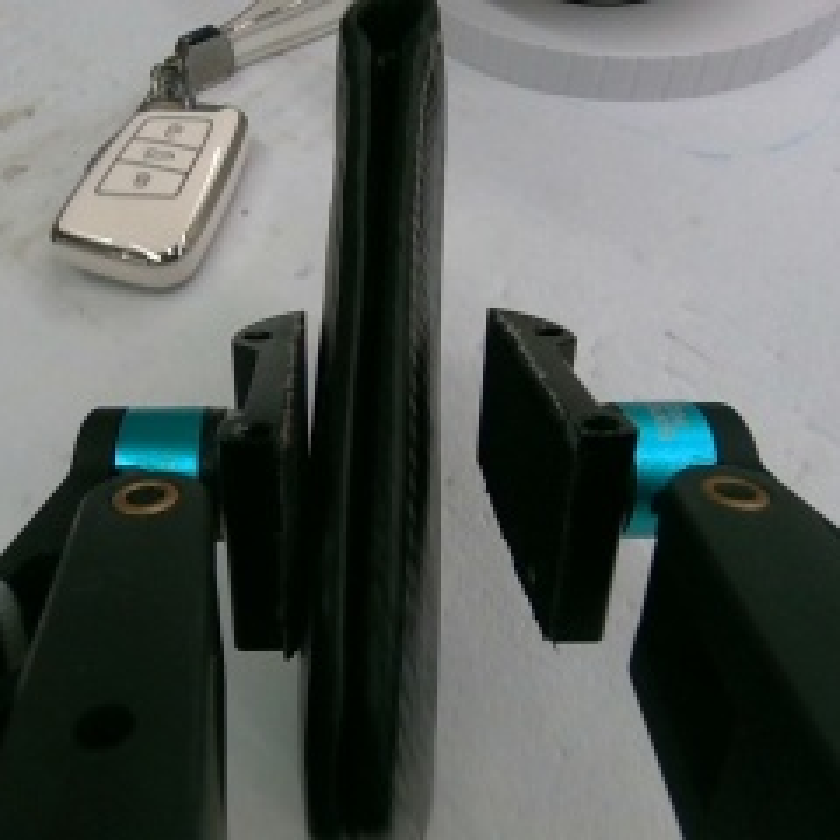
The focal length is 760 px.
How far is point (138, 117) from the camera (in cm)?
22.8
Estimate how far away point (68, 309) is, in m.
0.22
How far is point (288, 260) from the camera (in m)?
0.22
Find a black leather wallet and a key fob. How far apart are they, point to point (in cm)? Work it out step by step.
Black leather wallet: pixel (376, 439), depth: about 9.3 cm
Key fob: pixel (148, 201), depth: about 20.9 cm
Gap across the image: about 8.4 cm
Depth gap = 20.9 - 9.3 = 11.6 cm
Distance = sqrt(gap across the image^2 + depth gap^2) = sqrt(8.4^2 + 11.6^2) = 14.3 cm
